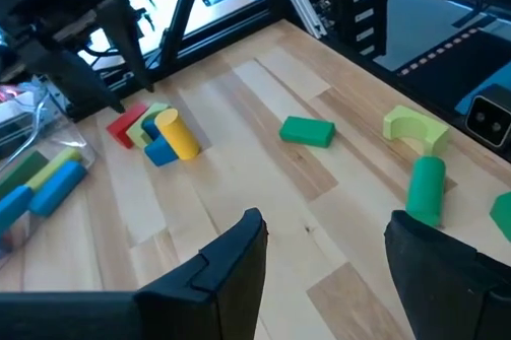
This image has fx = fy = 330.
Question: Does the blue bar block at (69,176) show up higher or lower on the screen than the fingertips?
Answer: higher

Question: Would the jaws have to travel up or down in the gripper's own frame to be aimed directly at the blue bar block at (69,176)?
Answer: down

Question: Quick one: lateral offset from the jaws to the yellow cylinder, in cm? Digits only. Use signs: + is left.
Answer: 15.2

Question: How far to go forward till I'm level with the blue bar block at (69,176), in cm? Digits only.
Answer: 28.9

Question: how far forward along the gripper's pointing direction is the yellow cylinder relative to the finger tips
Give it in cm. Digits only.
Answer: 27.2

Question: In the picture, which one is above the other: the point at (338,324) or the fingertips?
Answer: the fingertips

